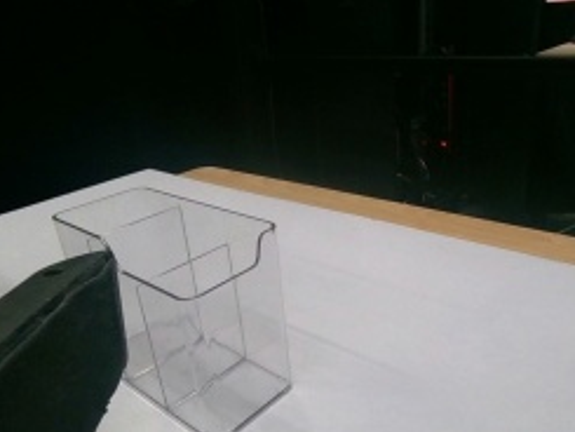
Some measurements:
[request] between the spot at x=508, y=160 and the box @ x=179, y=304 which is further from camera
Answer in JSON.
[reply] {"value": "spot at x=508, y=160"}
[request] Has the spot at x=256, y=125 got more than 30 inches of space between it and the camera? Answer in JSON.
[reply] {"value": true}
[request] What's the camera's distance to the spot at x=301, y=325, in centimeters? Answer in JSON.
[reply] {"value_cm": 35.6}
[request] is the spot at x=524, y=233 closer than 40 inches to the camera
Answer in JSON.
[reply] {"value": true}
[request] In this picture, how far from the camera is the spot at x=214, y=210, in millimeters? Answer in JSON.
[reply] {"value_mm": 293}
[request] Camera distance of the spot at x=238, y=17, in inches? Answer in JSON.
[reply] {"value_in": 57.9}
